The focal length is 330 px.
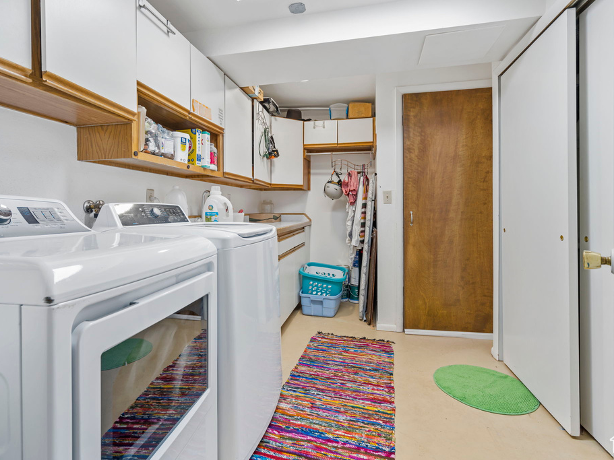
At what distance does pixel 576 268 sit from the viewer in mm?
1538

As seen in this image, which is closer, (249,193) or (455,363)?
(455,363)

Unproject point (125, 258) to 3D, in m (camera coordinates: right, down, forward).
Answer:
(-0.35, 0.05, 0.62)

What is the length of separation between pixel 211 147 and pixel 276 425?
1.66 m

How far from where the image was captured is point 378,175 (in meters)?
2.89

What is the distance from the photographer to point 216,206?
2.04 meters

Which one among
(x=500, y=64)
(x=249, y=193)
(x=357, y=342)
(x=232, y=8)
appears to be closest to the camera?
(x=232, y=8)

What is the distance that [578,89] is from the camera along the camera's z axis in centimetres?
158

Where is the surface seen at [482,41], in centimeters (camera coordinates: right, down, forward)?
(103, -111, 197)

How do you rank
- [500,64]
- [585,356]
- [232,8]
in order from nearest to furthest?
[585,356] < [232,8] < [500,64]

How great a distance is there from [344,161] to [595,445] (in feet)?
10.2

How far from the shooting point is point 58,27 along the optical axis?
3.21 ft

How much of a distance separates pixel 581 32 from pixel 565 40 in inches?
4.4

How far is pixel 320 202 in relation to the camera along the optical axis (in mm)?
3980

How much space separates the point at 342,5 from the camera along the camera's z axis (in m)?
1.88

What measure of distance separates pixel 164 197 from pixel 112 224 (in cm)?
69

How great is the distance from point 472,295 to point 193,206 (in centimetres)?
234

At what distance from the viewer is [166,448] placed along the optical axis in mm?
761

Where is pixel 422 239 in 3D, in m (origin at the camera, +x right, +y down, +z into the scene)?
(0.98, 0.08, 2.84)

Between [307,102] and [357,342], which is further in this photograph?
[307,102]

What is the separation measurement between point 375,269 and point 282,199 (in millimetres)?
1517

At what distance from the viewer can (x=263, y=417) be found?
1447mm

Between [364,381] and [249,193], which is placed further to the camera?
[249,193]
